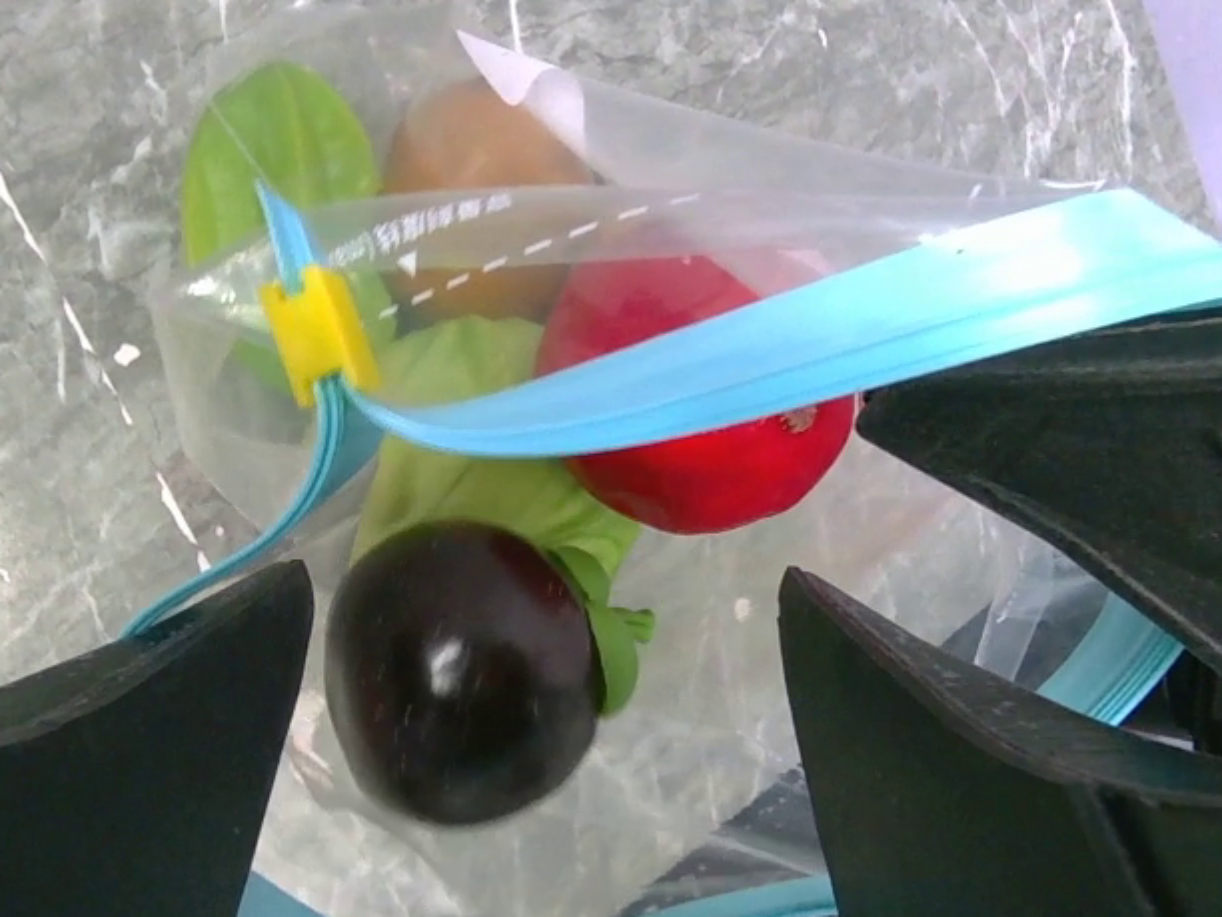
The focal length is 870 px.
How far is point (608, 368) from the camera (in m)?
0.098
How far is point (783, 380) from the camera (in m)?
0.089
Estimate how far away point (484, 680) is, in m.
0.164
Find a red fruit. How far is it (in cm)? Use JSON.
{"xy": [695, 484], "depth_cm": 17.7}
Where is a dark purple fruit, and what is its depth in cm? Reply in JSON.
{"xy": [466, 680], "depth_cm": 16.3}
